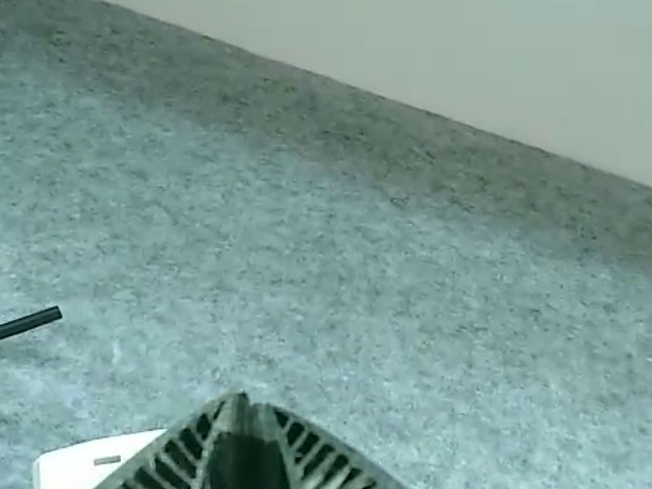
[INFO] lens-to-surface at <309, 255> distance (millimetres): 311
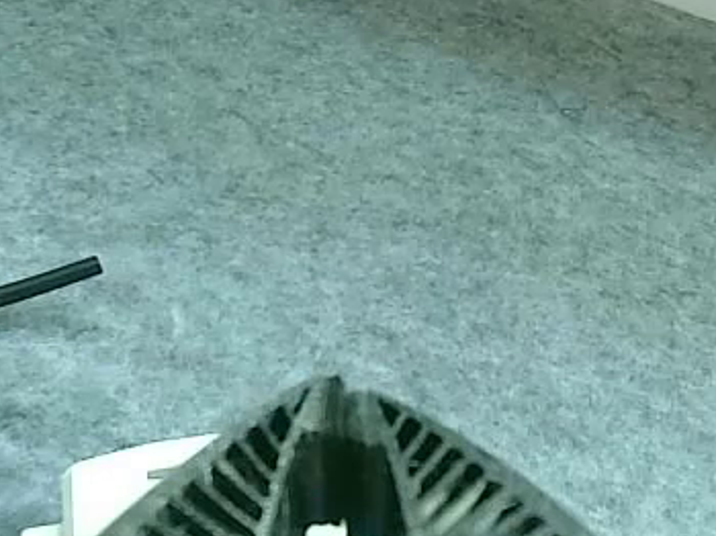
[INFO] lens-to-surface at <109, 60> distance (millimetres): 314
